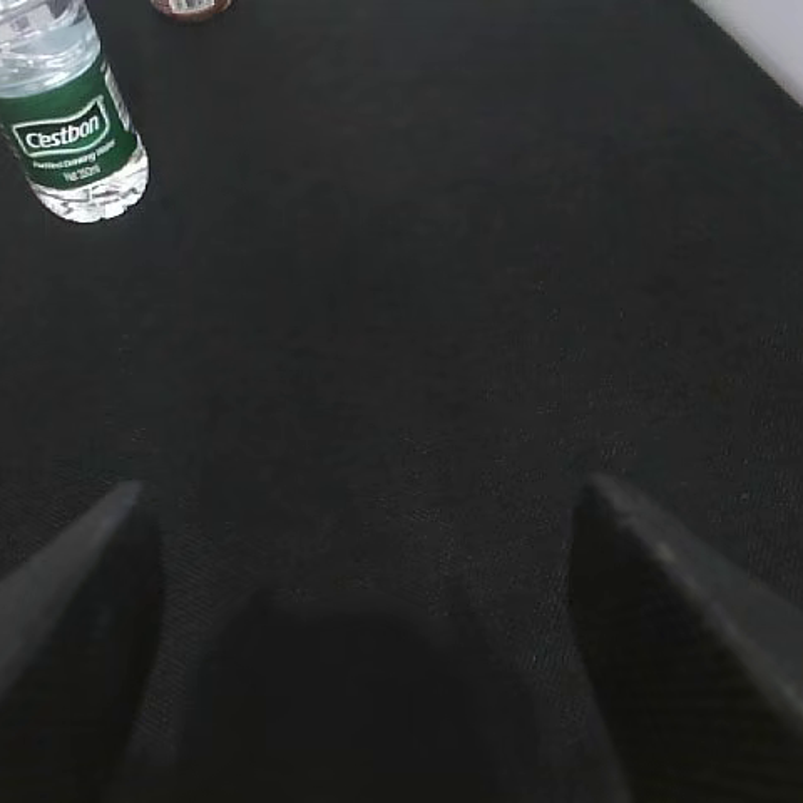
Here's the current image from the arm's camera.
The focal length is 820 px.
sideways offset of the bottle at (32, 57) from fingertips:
Left: 13.2 cm
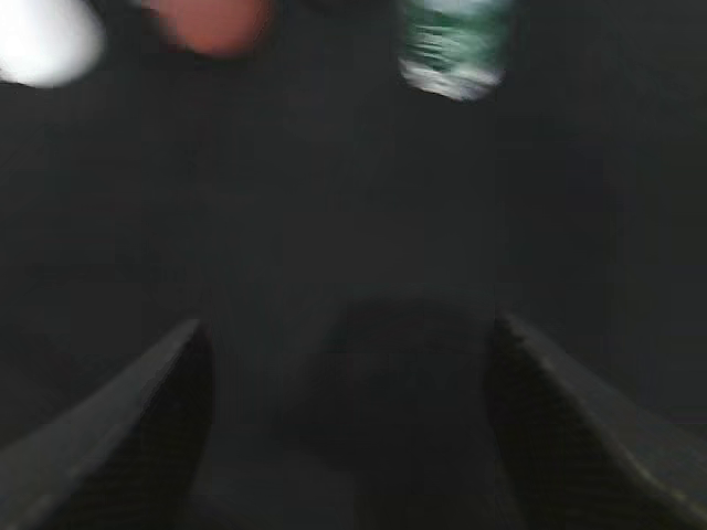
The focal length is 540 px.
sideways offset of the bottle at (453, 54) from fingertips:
Right: 7.7 cm
